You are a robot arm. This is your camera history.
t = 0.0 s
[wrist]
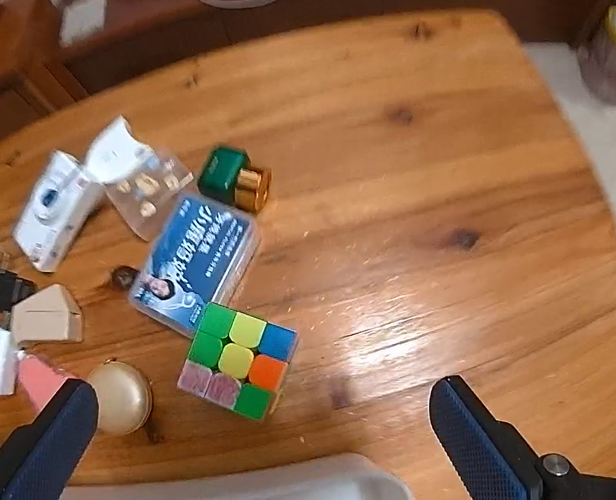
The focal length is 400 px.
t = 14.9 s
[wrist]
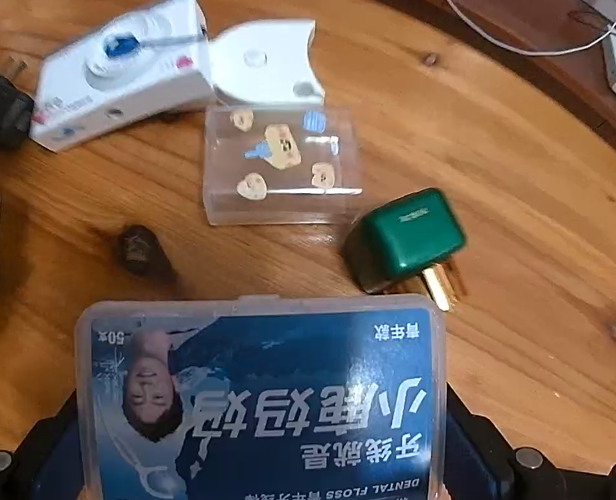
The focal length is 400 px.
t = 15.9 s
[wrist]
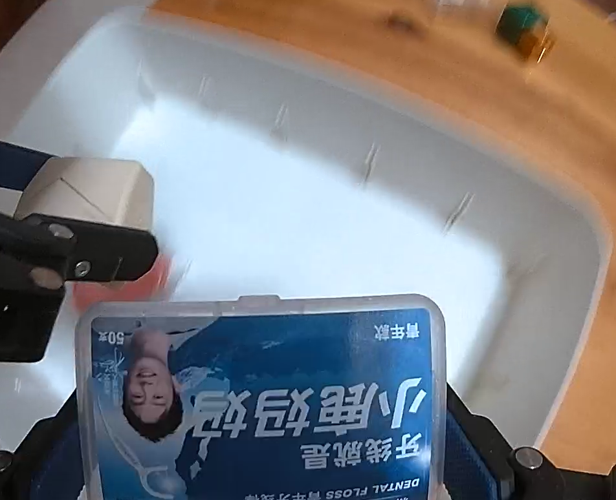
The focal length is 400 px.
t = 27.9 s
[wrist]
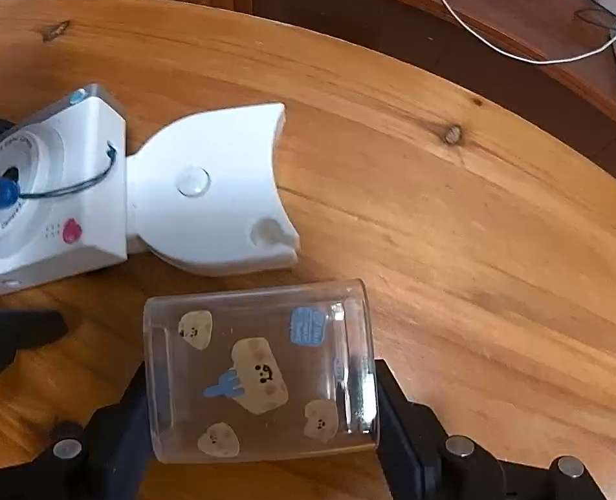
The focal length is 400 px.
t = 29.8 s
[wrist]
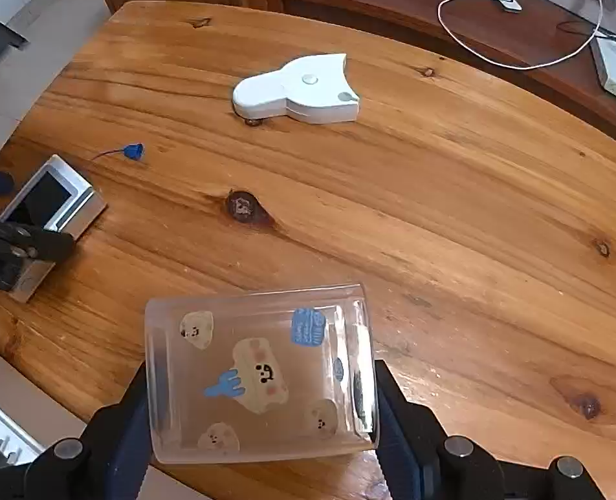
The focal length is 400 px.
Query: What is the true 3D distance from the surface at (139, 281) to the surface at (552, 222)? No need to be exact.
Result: about 11 inches
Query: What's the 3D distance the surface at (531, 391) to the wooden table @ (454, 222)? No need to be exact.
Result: about 4 inches
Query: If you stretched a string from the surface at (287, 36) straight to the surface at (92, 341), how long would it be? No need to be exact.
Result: about 11 inches
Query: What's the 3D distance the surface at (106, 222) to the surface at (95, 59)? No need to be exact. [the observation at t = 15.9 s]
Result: about 6 inches
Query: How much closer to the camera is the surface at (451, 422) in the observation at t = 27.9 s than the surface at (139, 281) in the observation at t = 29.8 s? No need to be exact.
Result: 4 inches
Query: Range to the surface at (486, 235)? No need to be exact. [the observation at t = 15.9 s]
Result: about 9 inches
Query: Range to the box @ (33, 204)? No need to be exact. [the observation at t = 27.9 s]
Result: about 4 inches
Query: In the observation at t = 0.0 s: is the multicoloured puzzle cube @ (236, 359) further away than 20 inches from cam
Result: no
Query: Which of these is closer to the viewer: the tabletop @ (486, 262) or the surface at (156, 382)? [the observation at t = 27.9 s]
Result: the surface at (156, 382)
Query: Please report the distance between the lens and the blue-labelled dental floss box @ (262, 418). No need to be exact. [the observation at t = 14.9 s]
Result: about 3 inches
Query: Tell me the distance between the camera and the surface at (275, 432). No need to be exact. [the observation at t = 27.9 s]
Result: about 3 inches
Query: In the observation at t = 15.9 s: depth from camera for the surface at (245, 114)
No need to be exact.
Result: about 9 inches
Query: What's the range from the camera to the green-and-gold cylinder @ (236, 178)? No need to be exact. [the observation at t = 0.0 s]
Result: about 10 inches
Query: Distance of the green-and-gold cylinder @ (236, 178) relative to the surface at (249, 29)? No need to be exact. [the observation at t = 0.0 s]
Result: about 31 inches
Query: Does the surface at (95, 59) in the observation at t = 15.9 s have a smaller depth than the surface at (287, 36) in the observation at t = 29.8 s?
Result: yes
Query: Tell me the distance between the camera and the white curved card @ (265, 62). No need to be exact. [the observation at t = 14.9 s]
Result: about 7 inches
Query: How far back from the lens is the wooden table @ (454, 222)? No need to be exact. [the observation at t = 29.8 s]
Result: about 9 inches
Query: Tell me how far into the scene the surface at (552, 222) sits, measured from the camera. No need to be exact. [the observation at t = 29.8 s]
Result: about 9 inches
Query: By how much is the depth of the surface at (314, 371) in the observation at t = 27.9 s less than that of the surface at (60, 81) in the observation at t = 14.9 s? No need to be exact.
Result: 2 inches
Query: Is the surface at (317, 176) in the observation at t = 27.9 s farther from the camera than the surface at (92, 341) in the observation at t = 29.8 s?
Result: no
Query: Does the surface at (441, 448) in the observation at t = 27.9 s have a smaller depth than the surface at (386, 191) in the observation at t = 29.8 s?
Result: yes
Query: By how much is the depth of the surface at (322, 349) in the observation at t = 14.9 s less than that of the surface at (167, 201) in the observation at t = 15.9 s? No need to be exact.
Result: 6 inches
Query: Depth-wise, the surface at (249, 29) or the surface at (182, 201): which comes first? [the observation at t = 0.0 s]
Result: the surface at (182, 201)
